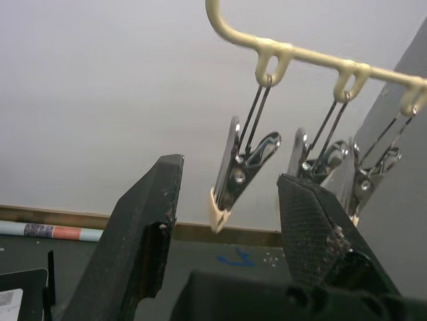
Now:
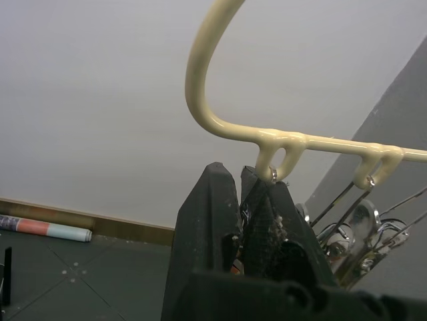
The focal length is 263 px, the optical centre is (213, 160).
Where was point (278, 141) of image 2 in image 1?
moved
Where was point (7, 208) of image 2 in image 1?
[41, 217]
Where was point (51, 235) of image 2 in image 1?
[83, 239]
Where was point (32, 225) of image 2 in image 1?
[65, 231]
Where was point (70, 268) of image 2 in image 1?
hidden
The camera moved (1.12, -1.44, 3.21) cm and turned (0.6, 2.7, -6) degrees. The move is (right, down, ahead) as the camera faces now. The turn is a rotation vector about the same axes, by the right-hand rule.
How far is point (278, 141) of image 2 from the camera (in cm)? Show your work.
Match in image 1: it moved, so can't triangulate
Estimated depth ≈ 7.5 cm
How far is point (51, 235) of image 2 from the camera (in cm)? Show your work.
Match in image 1: (83, 239)
Lens distortion: small
With the camera's turn undone = (83, 239) rotated by (-0.6, -2.7, 6) degrees = (59, 229)
Shift in x = 59 - 51 = 8 px, too small to triangulate
Estimated depth ≈ 88.7 cm
